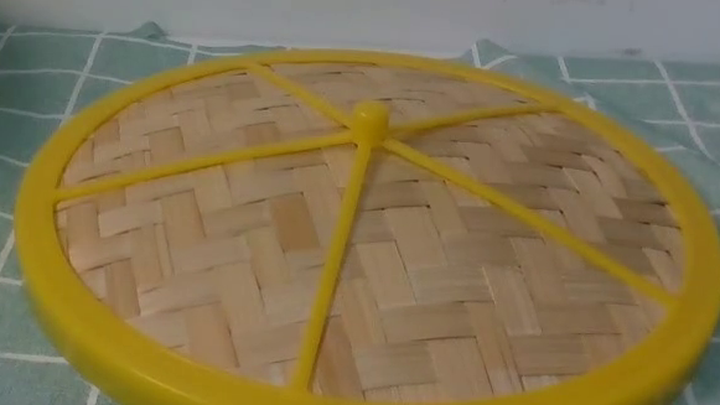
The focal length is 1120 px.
Question: Guess how far point 395,280 is from the lens. Roughly is fine.
Answer: 37 cm.

Question: How far does point 700,165 lie from the point of view of this shot? Roughly is fine.
Answer: 49 cm.

Question: What's the camera's distance to point 337,390? Roughly is fine.
Answer: 33 cm.

Question: Depth of point 517,356 from the viewer? Roughly is fine.
Answer: 35 cm.

Question: Distance from point 207,139 to point 337,390? Roughly is fine.
Answer: 14 cm.

Question: How far does the camera sit from point 462,394? Roughly is fine.
Answer: 34 cm.

Question: How far off is point 207,139 from whoever took this picture? Roughly is fine.
Answer: 44 cm.

Question: What's the distance from my viewpoint to point 329,43? Roughly is fine.
Answer: 59 cm.

